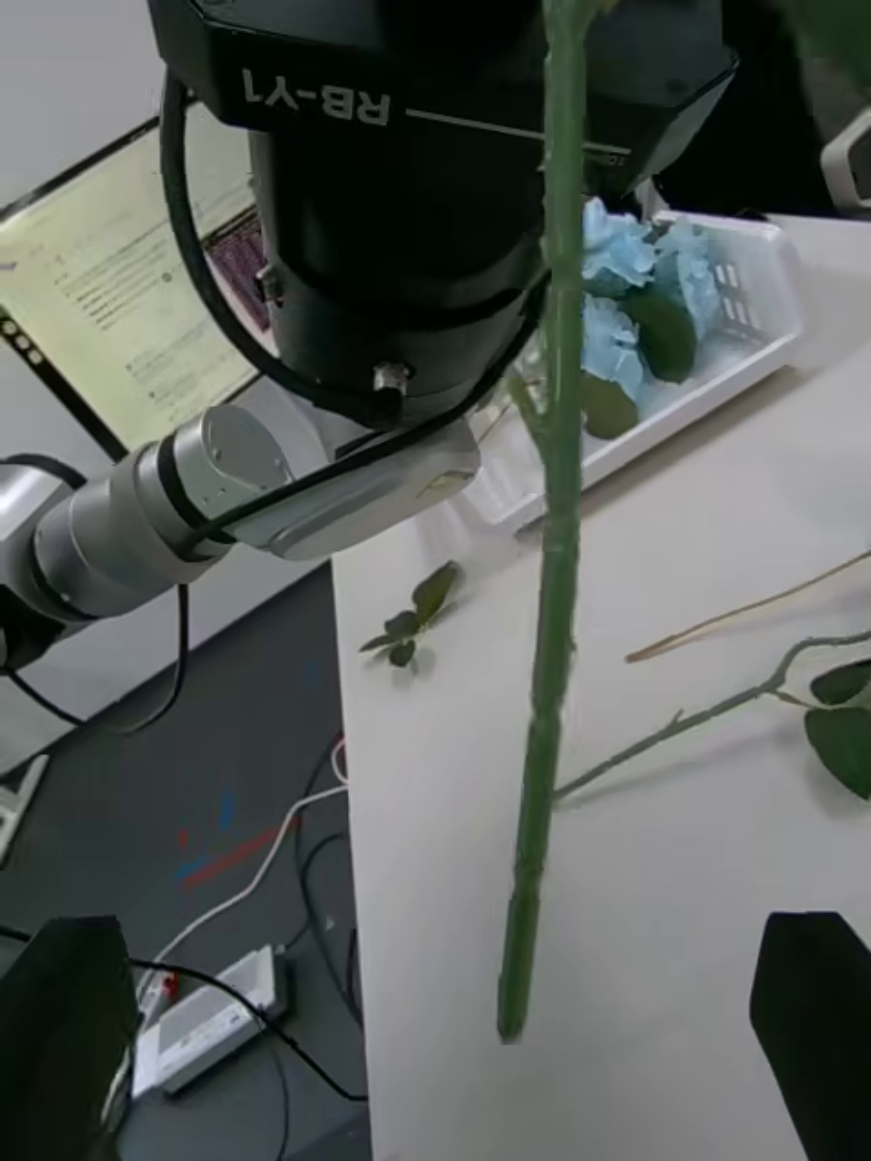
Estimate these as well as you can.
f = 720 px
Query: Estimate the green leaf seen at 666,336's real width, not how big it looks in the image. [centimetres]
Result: Approximately 5.6 cm
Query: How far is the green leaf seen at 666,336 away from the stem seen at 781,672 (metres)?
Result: Approximately 0.420 m
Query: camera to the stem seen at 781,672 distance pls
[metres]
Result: Approximately 0.430 m
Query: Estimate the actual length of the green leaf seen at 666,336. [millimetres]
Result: Approximately 96 mm
